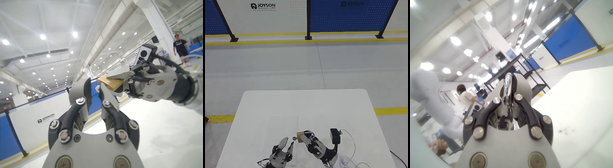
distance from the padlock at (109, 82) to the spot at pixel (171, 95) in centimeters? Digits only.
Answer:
12.4
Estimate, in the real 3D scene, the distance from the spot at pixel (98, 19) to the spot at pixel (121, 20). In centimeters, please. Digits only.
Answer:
199.2
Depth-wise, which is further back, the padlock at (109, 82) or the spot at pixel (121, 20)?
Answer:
spot at pixel (121, 20)
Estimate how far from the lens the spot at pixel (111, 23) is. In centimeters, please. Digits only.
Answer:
617.1
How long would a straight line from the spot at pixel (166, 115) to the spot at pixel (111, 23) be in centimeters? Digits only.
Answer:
790.2
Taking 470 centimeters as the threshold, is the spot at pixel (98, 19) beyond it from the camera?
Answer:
Yes
